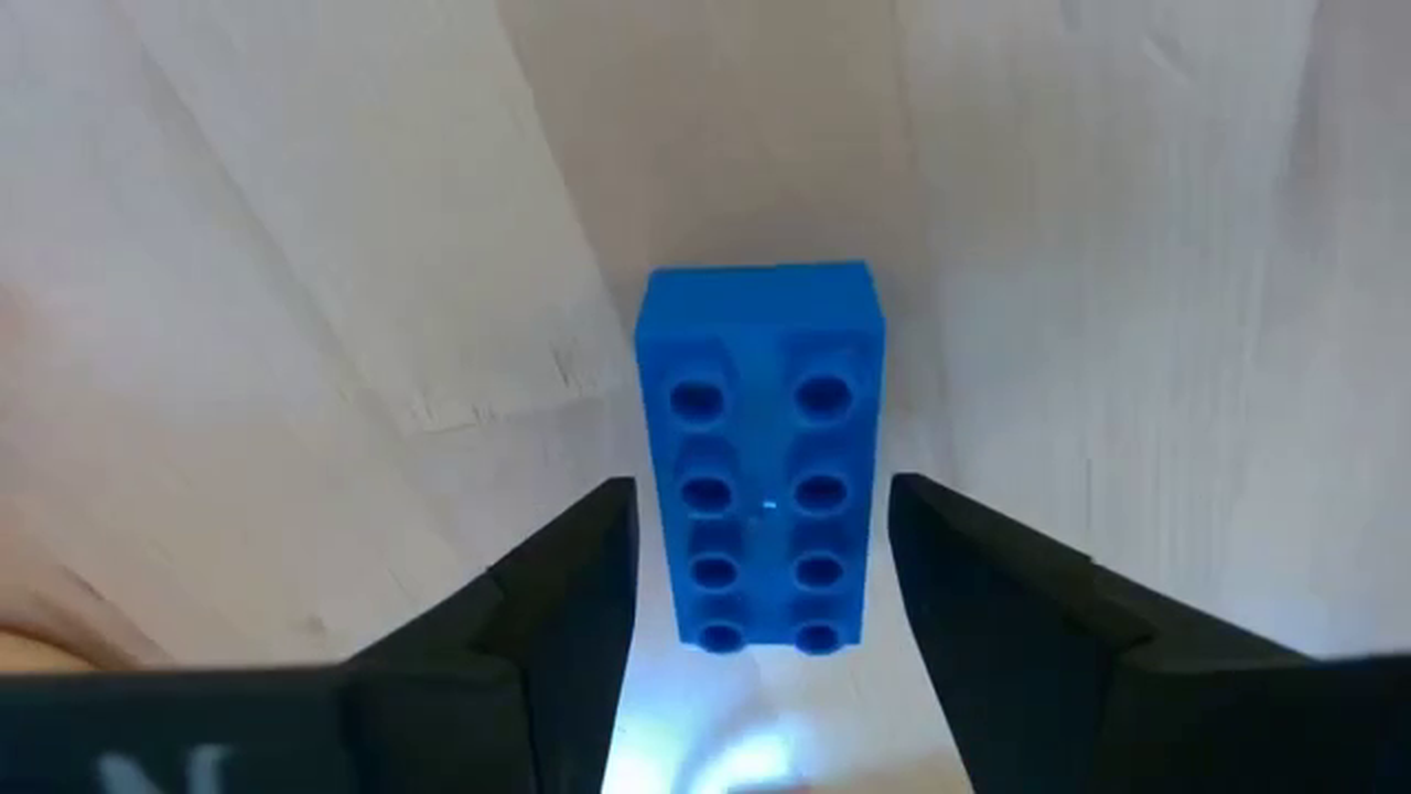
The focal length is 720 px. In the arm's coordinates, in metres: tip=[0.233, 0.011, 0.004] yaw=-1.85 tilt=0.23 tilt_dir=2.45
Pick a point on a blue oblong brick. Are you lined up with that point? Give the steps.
Blue oblong brick: pixel (759, 490)
Going straight down, the gripper lands at: (767, 519)
Offset right in the picture ≈ -0.001 m
Offset up in the picture ≈ 0.007 m
Picture right, in the arm's axes = (cos(yaw), sin(yaw)) = (cos(-1.85), sin(-1.85)) = (-0.276, -0.961)
Picture up, in the arm's axes = (-sin(yaw), cos(yaw)) = (0.961, -0.276)
Move = offset right · picture right + offset up · picture up = -0.001 · (-0.276, -0.961) + 0.007 · (0.961, -0.276) = (0.007, -0.001) m
Target = tip + move = (0.233, 0.011) + (0.007, -0.001) = (0.240, 0.010) m
Length of the move = √(0.007² + (-0.001)²) = 0.007 m
Lined up (within 0.02 m)? 0.007 < 0.02, so yes
